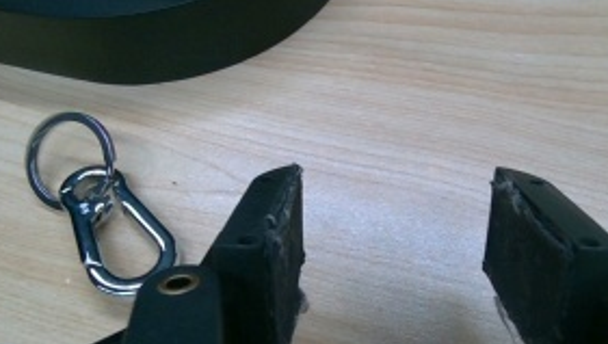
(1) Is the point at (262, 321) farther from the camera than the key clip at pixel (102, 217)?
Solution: No.
